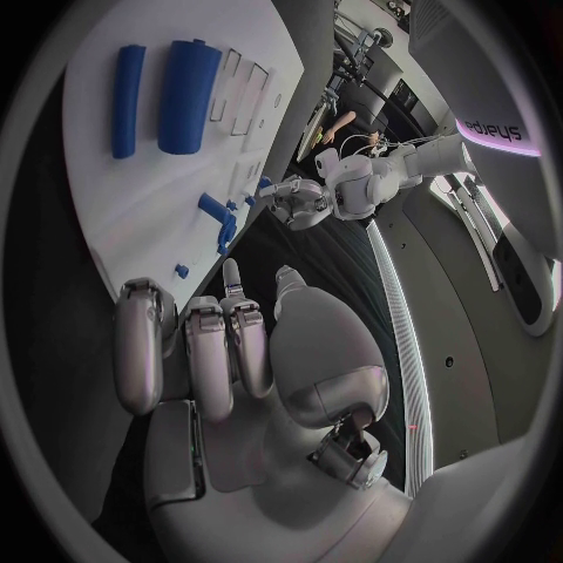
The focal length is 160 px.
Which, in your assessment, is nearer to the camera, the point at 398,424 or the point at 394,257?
the point at 398,424

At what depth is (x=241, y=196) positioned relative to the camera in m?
0.325

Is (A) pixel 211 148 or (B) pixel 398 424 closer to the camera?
(A) pixel 211 148

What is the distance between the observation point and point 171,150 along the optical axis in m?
0.075

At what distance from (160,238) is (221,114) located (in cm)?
10.9

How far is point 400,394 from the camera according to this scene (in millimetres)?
859

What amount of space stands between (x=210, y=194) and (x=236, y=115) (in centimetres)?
8.1

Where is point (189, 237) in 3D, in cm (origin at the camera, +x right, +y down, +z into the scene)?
(-10.8, -4.3, 17.3)

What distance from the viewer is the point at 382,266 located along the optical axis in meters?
1.824

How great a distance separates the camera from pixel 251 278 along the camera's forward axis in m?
0.782

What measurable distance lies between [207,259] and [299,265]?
79.4 centimetres

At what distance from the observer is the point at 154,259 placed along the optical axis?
12.2 cm

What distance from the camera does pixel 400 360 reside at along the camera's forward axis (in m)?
1.029

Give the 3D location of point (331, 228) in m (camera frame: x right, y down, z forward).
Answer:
(0.620, -0.491, 1.724)

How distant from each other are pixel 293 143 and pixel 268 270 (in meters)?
0.529

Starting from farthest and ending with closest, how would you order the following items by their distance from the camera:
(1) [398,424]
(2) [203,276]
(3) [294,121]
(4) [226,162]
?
(1) [398,424]
(3) [294,121]
(2) [203,276]
(4) [226,162]

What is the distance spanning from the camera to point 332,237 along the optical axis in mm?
1590

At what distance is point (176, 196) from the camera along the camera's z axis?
0.119 m

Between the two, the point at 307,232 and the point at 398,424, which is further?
the point at 307,232

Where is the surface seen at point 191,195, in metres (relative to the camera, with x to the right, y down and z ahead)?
(-0.088, -0.071, 0.139)

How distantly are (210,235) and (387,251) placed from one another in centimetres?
238.3

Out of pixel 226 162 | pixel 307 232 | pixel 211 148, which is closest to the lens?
pixel 211 148
